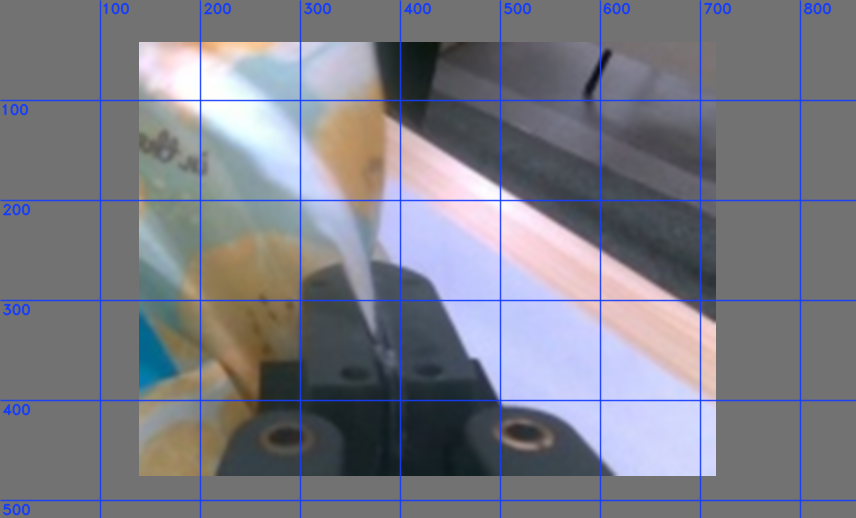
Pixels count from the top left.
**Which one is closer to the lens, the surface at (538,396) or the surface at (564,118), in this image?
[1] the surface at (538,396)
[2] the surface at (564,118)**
[1] the surface at (538,396)

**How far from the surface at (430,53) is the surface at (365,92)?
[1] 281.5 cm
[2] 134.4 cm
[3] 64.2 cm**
[2] 134.4 cm

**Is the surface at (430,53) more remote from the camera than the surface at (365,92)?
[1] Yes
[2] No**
[1] Yes

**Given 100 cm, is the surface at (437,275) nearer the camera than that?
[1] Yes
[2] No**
[1] Yes

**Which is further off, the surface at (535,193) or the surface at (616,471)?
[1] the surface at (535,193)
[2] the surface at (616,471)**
[1] the surface at (535,193)

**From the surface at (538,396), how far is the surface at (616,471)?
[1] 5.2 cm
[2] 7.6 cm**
[1] 5.2 cm

